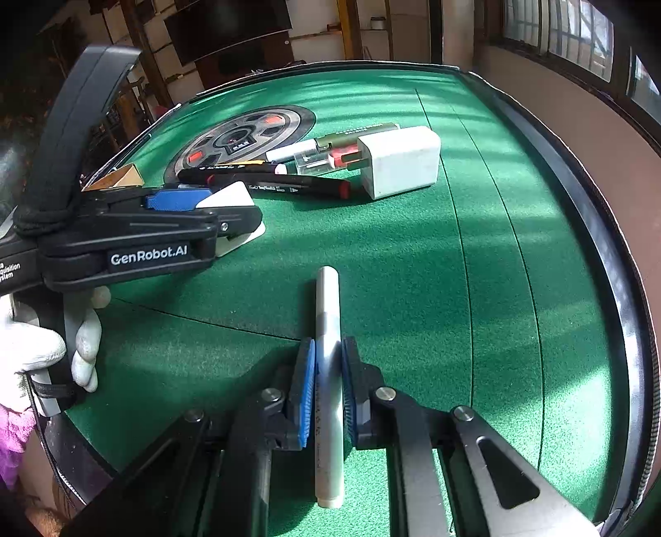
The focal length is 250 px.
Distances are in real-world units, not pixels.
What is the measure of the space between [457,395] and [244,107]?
21.22 inches

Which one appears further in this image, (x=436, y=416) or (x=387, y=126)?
(x=387, y=126)

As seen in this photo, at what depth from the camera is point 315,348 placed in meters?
0.122

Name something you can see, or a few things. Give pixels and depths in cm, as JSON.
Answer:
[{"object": "charger", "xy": [231, 198], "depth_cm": 17.8}, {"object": "silver-white pen", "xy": [329, 298], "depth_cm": 13.7}]

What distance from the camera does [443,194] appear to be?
0.595 feet

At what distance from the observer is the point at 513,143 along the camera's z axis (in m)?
0.222

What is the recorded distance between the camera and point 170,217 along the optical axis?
0.100m

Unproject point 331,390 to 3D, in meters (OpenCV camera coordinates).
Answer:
(0.001, 0.051, 0.106)

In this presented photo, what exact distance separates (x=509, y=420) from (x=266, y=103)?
540 mm

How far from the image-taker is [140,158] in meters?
0.385

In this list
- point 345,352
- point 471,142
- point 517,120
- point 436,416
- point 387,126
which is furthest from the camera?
point 517,120

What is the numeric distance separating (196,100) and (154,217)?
80.3 centimetres

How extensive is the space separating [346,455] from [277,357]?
0.209 feet

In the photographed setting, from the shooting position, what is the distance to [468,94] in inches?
12.90

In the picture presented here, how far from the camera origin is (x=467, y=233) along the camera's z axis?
0.518ft

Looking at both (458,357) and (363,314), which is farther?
(363,314)

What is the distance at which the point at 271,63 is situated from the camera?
1.741m

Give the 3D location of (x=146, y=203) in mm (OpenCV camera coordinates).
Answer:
(-134, -55, 145)
